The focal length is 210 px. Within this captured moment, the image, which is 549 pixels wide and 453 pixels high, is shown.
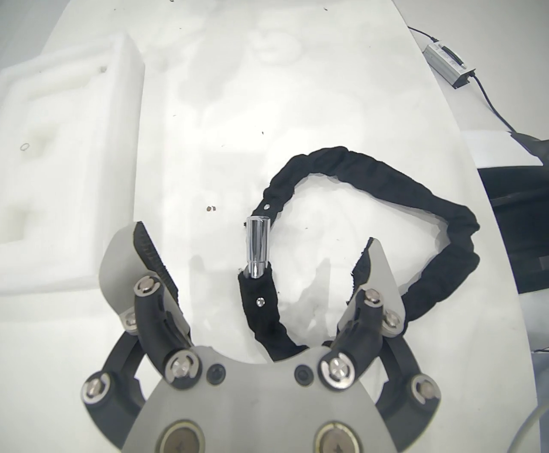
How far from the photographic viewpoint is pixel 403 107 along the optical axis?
234 mm

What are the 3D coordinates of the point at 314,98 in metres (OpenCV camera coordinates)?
(0.062, -0.160, 0.242)

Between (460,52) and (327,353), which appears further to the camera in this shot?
(460,52)

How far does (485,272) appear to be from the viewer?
17.8 cm

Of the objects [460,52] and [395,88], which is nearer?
[395,88]

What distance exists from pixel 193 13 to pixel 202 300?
42.8 centimetres

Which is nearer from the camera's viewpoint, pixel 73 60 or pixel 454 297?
pixel 454 297

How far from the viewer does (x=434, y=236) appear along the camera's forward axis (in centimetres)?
19.0

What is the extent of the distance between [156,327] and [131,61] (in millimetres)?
322

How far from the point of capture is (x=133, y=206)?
0.705 feet

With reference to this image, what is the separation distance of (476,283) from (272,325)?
192mm

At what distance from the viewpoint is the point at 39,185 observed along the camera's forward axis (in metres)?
0.191

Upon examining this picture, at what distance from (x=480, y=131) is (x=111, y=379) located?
34.43 inches

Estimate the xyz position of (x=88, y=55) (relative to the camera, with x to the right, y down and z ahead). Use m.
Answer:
(-0.225, -0.225, 0.238)

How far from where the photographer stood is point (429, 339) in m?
0.166

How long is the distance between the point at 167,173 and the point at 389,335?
0.235 metres

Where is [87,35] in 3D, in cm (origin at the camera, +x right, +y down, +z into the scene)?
(-29.5, -32.8, 30.4)

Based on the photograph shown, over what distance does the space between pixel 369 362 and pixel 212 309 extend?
144 millimetres

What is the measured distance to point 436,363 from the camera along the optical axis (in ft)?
0.528

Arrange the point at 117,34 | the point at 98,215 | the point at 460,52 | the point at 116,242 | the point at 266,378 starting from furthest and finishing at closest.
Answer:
1. the point at 460,52
2. the point at 117,34
3. the point at 98,215
4. the point at 116,242
5. the point at 266,378

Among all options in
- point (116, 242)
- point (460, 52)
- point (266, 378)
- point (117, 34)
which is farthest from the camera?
point (460, 52)

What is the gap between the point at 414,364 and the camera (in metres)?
0.071

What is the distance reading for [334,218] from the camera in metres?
0.201
